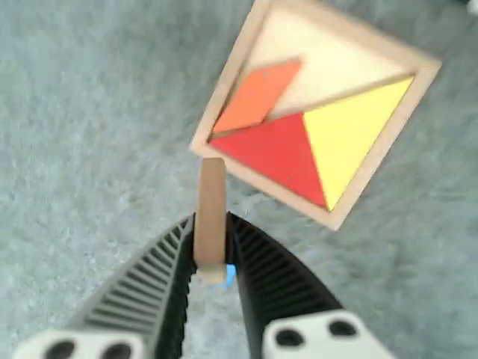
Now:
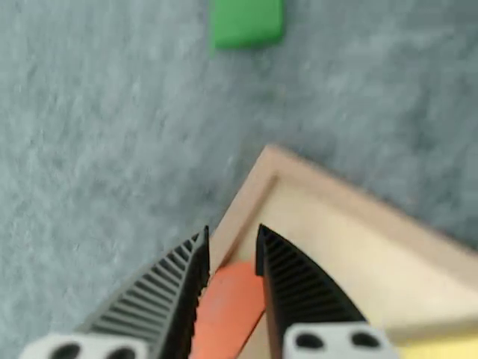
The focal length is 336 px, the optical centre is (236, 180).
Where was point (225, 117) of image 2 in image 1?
out of view
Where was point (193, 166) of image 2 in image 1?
[203, 12]
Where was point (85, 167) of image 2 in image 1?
[119, 22]
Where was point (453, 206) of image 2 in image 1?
[372, 22]
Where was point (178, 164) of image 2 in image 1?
[192, 12]
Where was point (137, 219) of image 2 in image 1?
[166, 57]
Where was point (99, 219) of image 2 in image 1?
[137, 61]
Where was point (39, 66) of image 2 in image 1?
out of view
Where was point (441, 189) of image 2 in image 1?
[366, 12]
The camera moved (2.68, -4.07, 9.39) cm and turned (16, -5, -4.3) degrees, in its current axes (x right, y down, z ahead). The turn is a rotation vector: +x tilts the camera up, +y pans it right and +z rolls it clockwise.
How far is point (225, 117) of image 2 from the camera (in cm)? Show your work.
In image 1: out of view, so can't triangulate
Estimated depth ≈ 16.5 cm
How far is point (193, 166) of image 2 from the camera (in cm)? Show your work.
In image 1: (203, 12)
Lens distortion: small
With the camera's turn undone = (203, 12) rotated by (-16, 5, 4.3) degrees = (242, 117)
Disparity in x = 242 - 193 = 49 px
Pixels from centre = 242 - 236 = 6 px
Depth = (focal length · move right - pixels from centre · move ahead) / disparity = (336 · 2.68 - 6 · 9.39) / 49 = (900.48 - 56.34) / 49 = 844.14 / 49 = 17.2 cm
